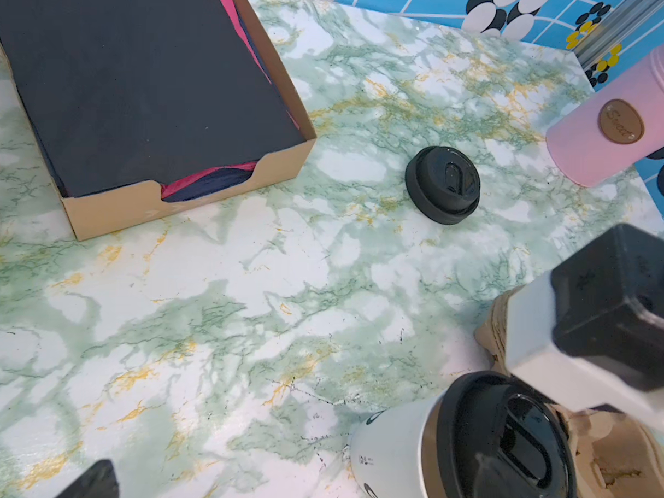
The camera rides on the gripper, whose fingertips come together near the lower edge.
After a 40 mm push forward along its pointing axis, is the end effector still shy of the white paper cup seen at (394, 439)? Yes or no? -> Yes
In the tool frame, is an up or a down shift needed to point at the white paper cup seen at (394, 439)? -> down
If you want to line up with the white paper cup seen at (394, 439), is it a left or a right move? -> right
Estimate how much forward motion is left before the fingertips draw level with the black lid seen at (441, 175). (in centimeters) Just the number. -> 34.7
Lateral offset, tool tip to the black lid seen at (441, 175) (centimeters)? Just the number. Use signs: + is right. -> +16.9
